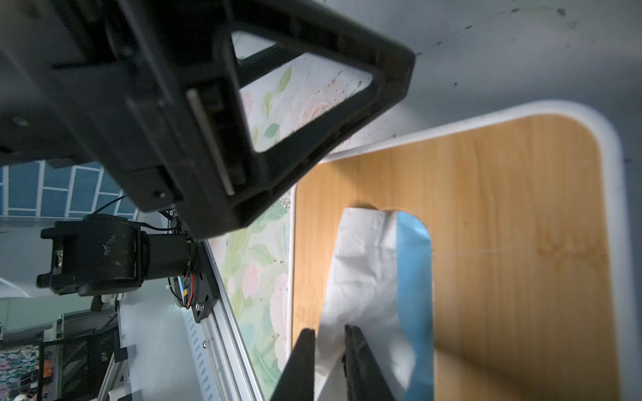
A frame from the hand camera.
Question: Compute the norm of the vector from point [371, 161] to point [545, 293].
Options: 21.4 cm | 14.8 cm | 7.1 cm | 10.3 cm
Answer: 7.1 cm

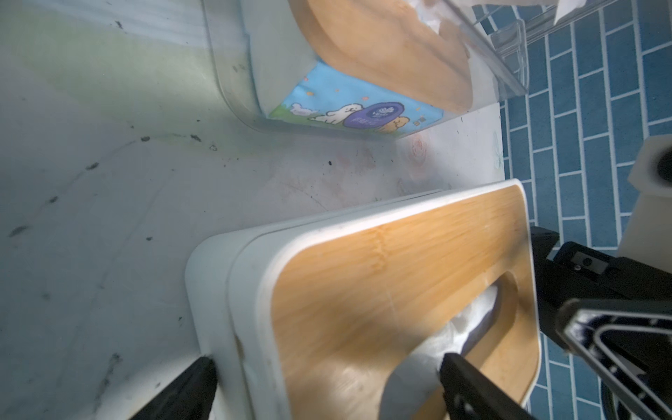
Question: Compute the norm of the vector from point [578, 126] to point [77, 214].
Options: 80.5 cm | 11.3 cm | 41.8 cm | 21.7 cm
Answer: 80.5 cm

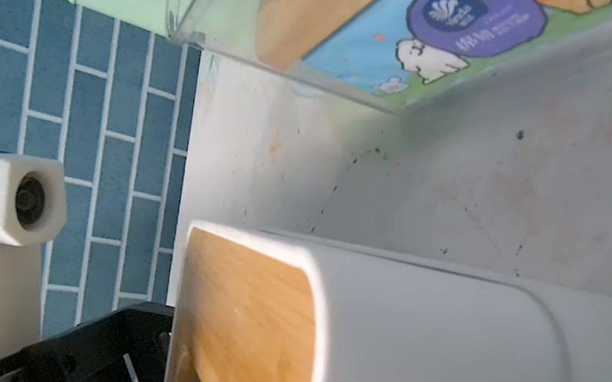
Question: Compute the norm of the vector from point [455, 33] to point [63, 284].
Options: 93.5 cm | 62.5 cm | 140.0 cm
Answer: 62.5 cm

